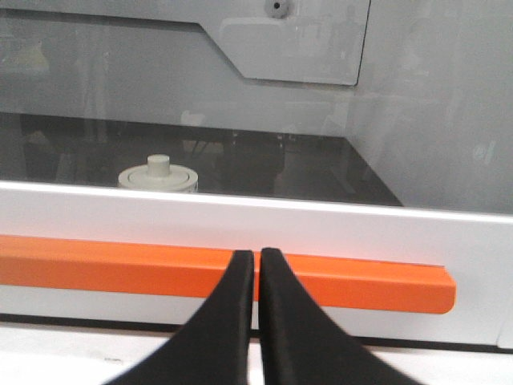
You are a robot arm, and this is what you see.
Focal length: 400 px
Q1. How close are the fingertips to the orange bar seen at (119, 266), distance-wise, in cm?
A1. 16.0 cm

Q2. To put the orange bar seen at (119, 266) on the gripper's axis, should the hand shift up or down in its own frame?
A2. down

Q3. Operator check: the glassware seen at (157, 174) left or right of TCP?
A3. left

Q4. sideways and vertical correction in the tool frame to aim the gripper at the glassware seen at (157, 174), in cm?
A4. left by 9.9 cm and down by 6.6 cm

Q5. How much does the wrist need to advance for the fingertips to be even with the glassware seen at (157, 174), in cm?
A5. 27.1 cm

